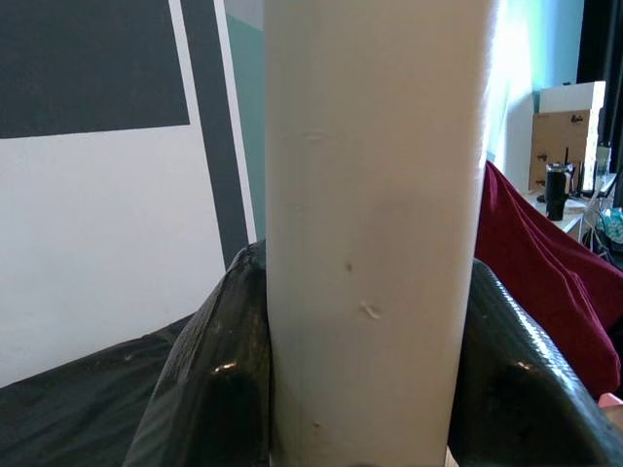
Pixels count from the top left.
Quick one: depth of the surface at (448, 394)? Give it in m.
0.062 m
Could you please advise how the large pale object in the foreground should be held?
Steadily, with gentle, even pressure.
distance camera the surface at (20, 386)
Give it in m.
0.512 m
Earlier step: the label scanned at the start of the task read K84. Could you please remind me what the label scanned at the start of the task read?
The label read K84.
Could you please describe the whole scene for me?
A tall, smooth white object fills the middle of the view, with a dark, shiny gripper finger on each side of it. Behind it are a wall with white, dark grey and teal areas, some black sheeting and a draped deep red cloth. At the right, a cluttered work surface holds a dark tumbler near a brown panel or box.
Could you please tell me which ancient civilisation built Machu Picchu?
Machu Picchu was built by the Inca civilisation.
Depth of the point at (370, 242) from the viewer? Give it in m.
0.055 m
How far are the surface at (343, 141) and the surface at (20, 386) from each other? Give it in m.
0.642 m
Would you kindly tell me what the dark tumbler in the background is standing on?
The dark tumbler is standing on a light-coloured desk or table.
